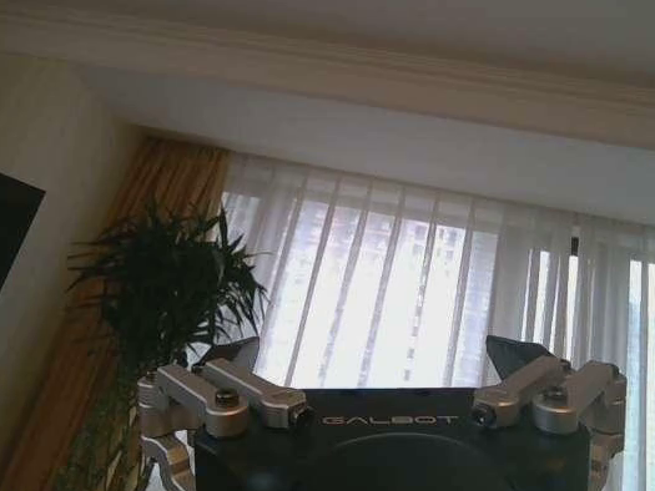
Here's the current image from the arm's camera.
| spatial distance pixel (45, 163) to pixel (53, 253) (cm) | 44 |
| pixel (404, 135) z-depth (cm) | 210 |
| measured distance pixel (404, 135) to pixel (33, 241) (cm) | 172 |
